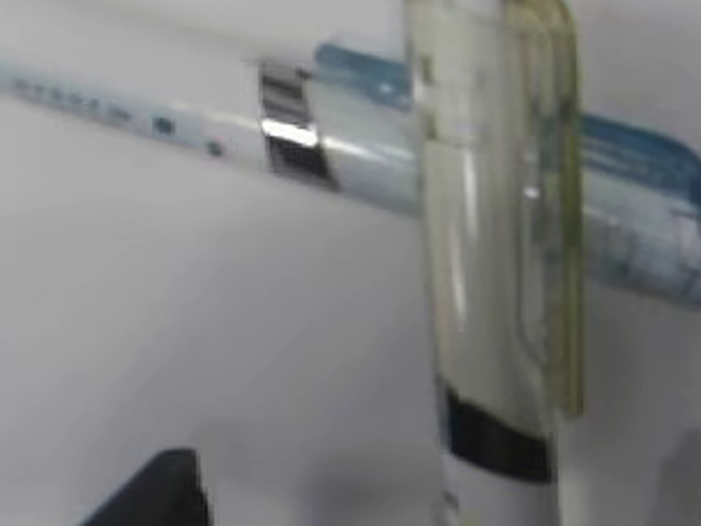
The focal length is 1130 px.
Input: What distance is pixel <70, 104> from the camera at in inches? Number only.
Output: 4.7
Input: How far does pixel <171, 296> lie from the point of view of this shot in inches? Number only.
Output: 5.2
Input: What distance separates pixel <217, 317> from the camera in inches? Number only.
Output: 5.2
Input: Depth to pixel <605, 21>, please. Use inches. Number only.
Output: 4.6
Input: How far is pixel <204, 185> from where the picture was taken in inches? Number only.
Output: 5.0
